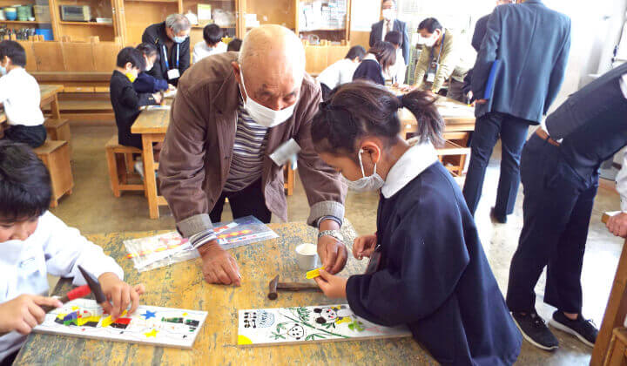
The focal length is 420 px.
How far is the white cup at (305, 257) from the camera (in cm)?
119.0
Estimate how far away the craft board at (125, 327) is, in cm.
93.4
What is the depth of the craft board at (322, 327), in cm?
94.8
